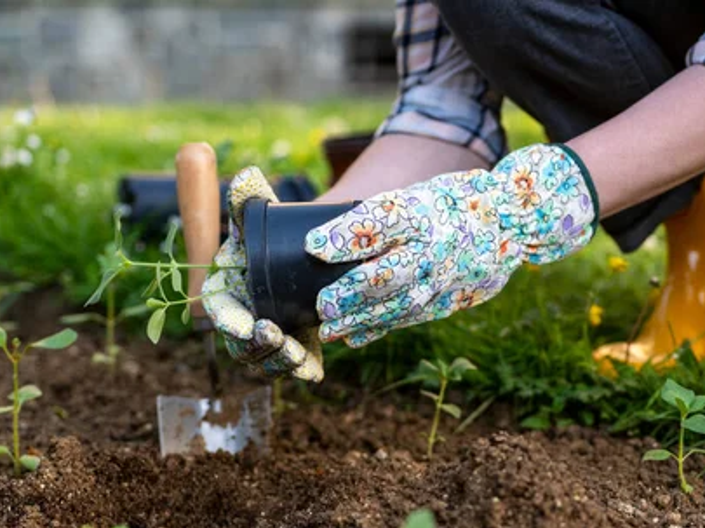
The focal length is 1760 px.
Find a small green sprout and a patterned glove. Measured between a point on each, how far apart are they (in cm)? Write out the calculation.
Small green sprout: at (157, 284), depth ~ 123.1 cm
Patterned glove: at (451, 243), depth ~ 120.9 cm
Gap across the image ~ 20.9 cm
Depth gap = 123.1 - 120.9 = 2.2 cm
Total distance = sqrt(gap across the image**2 + depth gap**2) = sqrt(20.9**2 + 2.2**2) = 21.0 cm
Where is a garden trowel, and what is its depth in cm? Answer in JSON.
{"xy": [216, 408], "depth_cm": 140.5}
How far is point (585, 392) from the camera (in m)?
1.43
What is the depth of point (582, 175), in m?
1.26
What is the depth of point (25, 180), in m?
2.05
